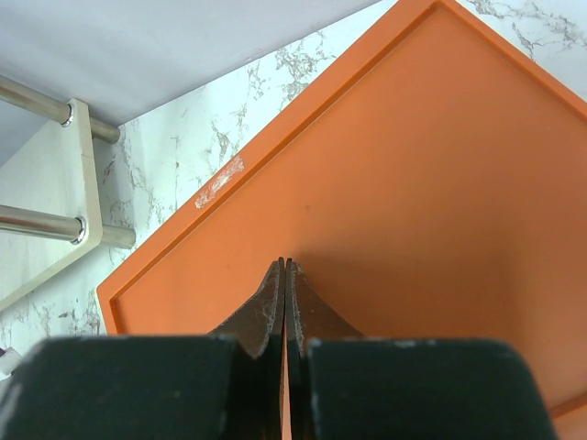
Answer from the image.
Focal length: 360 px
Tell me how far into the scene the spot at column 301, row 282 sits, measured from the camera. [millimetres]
121
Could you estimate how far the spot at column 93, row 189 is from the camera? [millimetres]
398
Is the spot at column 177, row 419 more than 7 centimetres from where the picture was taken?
no
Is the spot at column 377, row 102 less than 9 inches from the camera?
yes
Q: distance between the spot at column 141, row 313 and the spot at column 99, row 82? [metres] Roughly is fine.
0.34
